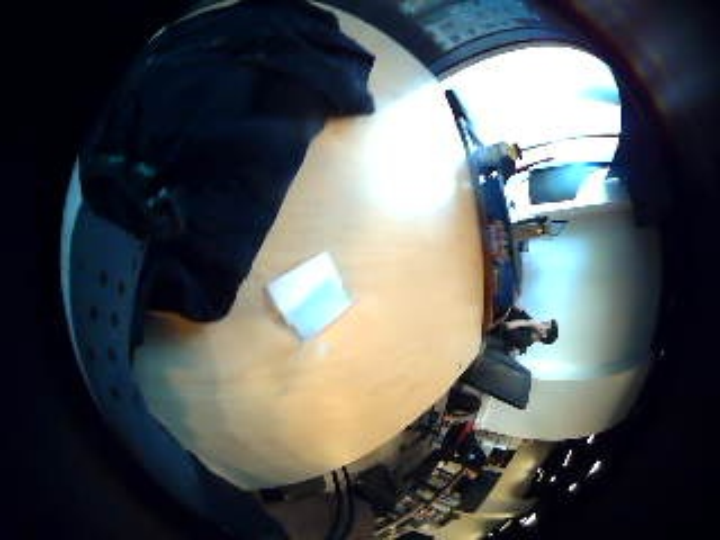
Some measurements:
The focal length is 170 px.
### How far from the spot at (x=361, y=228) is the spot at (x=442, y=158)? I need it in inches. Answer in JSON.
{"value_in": 7}

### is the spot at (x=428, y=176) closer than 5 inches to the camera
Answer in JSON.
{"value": false}

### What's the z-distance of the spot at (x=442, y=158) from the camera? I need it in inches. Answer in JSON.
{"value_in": 8}

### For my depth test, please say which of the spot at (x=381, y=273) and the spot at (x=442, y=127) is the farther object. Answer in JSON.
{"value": "spot at (x=442, y=127)"}

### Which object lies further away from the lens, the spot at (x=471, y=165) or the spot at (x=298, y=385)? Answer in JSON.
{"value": "spot at (x=471, y=165)"}

